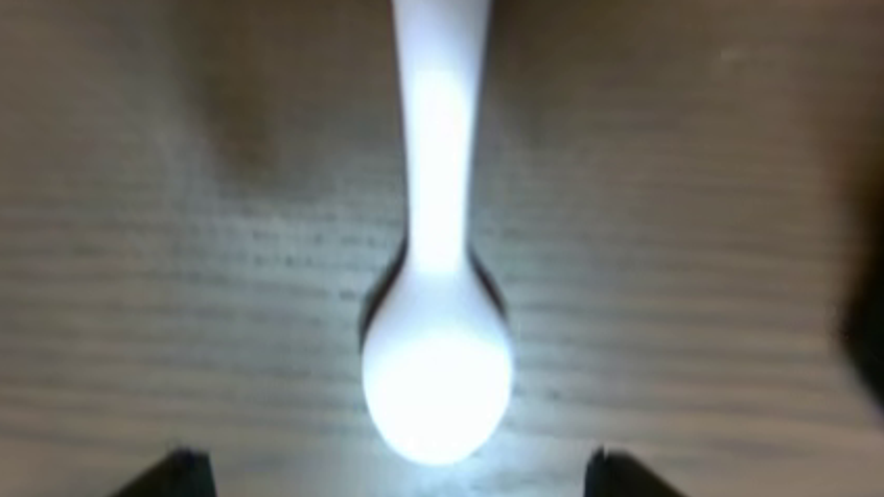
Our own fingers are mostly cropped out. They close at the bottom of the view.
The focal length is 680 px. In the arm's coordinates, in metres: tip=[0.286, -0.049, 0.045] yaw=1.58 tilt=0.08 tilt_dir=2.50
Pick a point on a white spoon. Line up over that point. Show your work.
White spoon: pixel (435, 339)
Where the gripper would land: (375, 310)
Offset right in the image ~ 0.013 m
Offset up in the image ~ -0.005 m
Image right, in the arm's axes = (cos(yaw), sin(yaw)) = (cos(1.58), sin(1.58)) = (-0.009, 1.000)
Image up, in the arm's axes = (-sin(yaw), cos(yaw)) = (-1.000, -0.009)
Move = offset right * image right + offset up * image up = 0.013 * (-0.009, 1.000) + (-0.005) * (-1.000, -0.009) = (0.005, 0.013) m
New position = tip + move = (0.286, -0.049) + (0.005, 0.013) = (0.291, -0.036) m
Length of the move = sqrt(0.005**2 + 0.013**2) = 0.014 m
Lined up to begin with (within 0.02 m)? 0.014 < 0.02, so yes
